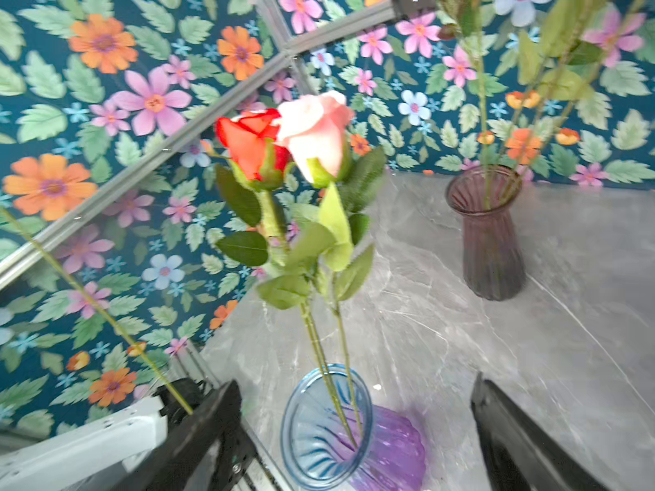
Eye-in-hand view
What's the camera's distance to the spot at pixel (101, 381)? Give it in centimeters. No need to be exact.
73
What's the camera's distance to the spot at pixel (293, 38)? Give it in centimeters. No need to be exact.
74
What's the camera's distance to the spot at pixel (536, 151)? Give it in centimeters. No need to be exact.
54
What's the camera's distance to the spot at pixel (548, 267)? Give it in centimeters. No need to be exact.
46
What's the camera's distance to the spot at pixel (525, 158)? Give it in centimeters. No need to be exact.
56
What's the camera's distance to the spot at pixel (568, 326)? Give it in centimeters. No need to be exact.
39
